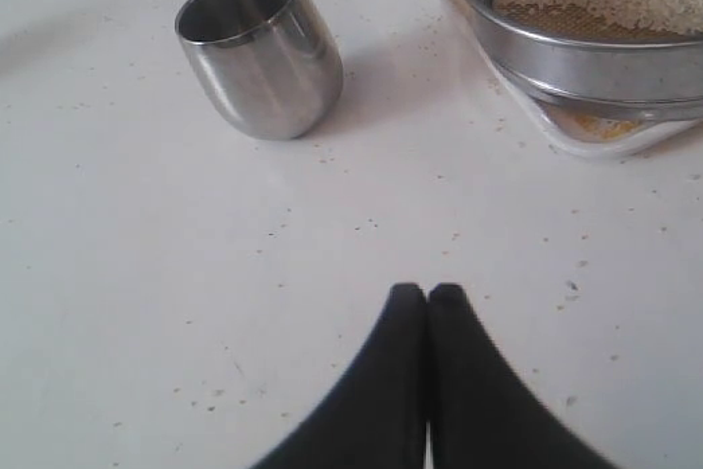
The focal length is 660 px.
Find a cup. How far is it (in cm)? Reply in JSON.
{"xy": [257, 51], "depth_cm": 32.0}
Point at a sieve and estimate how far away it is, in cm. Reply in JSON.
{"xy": [635, 66], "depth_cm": 26.7}
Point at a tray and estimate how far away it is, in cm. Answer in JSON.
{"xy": [581, 131], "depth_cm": 31.9}
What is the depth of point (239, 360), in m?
0.280
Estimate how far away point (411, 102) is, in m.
0.366
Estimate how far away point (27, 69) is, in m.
0.520
